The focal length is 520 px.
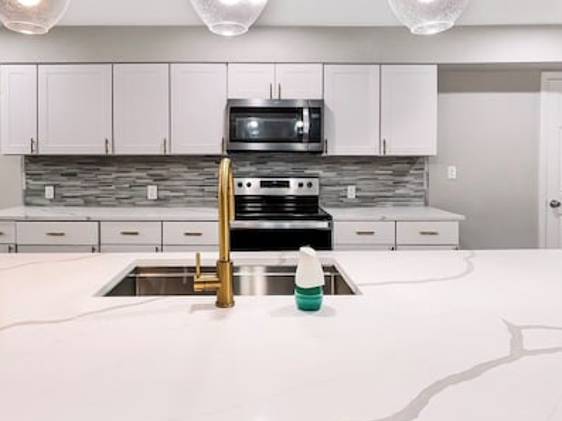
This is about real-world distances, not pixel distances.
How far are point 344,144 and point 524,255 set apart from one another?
7.01 feet

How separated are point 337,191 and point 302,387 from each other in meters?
3.57

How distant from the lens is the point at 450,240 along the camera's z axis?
146 inches

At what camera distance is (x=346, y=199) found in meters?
4.29

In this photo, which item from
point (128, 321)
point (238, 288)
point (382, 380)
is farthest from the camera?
point (238, 288)

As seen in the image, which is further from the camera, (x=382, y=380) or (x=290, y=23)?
(x=290, y=23)

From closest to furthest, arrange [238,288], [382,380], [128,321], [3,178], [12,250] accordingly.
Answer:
[382,380] < [128,321] < [238,288] < [12,250] < [3,178]

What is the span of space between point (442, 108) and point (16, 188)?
360 cm

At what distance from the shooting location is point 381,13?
12.1 feet

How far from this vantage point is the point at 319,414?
2.26 feet

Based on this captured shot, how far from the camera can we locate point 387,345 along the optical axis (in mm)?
969

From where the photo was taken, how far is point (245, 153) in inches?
161

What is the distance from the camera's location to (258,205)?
4.09m

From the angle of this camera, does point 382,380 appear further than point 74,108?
No

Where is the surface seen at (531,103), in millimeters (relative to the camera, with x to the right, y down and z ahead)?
(2041, -872, 4482)

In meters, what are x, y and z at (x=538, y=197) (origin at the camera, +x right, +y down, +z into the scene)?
(2.13, -0.11, 4.52)

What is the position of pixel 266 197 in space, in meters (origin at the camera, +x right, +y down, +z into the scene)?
(-0.12, -0.10, 4.12)

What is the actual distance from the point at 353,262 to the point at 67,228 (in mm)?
2428

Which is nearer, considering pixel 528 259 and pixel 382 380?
pixel 382 380

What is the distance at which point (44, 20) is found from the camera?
160 cm

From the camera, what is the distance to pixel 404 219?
3669 millimetres

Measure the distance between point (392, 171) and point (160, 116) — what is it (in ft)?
6.28

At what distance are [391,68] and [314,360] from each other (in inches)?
135
